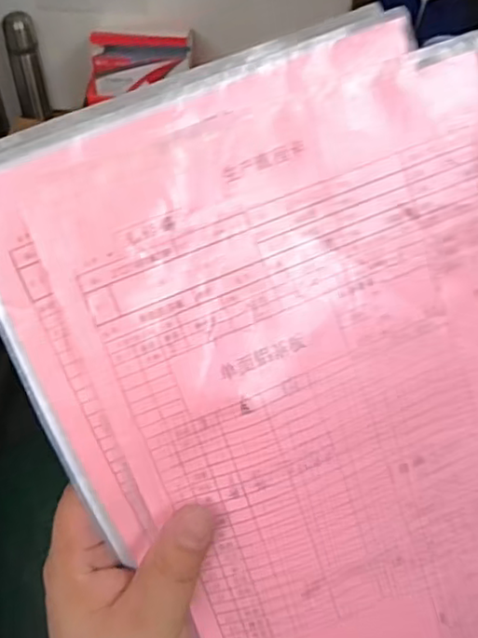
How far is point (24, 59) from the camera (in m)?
1.235
